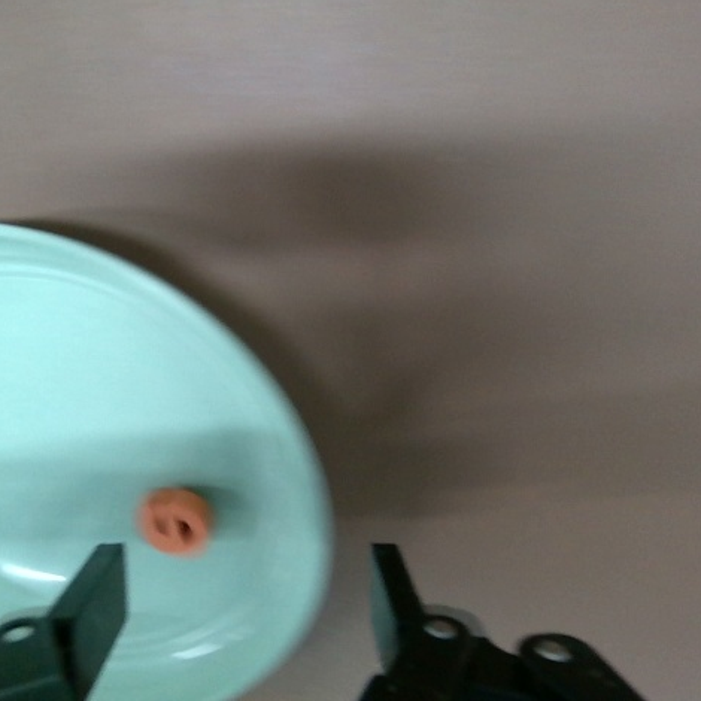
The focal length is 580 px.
<question>What's the distance from the claw tips to the plate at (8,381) (centimetres)?</question>
<answer>9.6 cm</answer>
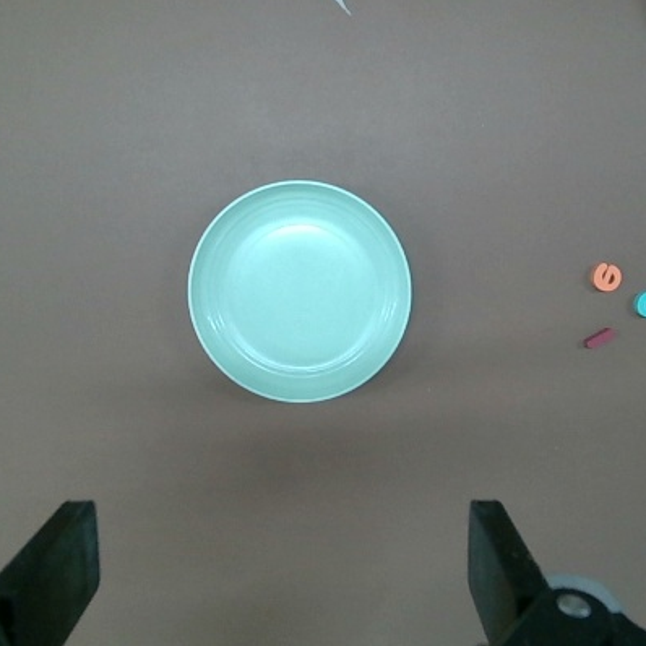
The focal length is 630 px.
<question>What's the distance from the claw tips to the plate at (299,270) (centimetres)?</question>
<answer>41.3 cm</answer>
